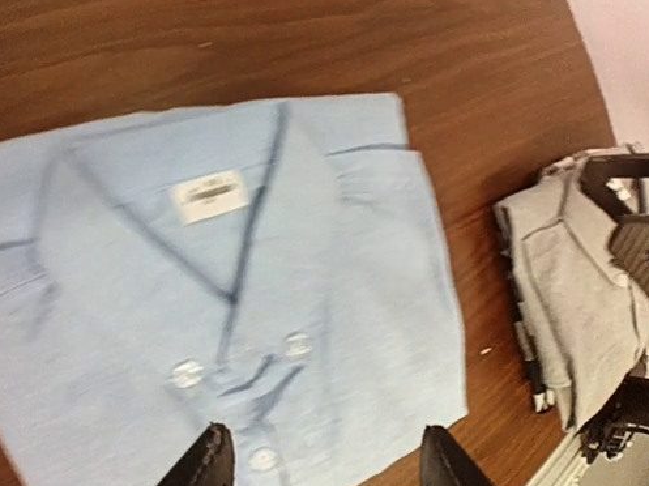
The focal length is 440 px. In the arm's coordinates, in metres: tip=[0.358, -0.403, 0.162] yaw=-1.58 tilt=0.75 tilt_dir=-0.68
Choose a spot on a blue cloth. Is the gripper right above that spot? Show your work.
Blue cloth: at (294, 318)
Spot straight below the gripper: (199, 360)
Offset right in the picture ≈ 0.049 m
Offset up in the picture ≈ 0.020 m
Picture right, in the arm's axes = (cos(yaw), sin(yaw)) = (cos(-1.58), sin(-1.58)) = (-0.009, -1.000)
Picture up, in the arm's axes = (-sin(yaw), cos(yaw)) = (1.000, -0.009)
Move = offset right × picture right + offset up × picture up = 0.049 × (-0.009, -1.000) + 0.020 × (1.000, -0.009) = (0.020, -0.049) m
Goal = tip + move = (0.358, -0.403) + (0.020, -0.049) = (0.378, -0.452) m
Length of the move = √(0.020² + (-0.049)²) = 0.053 m
Lined up (within 0.02 m)? 0.053 ≥ 0.02, so no
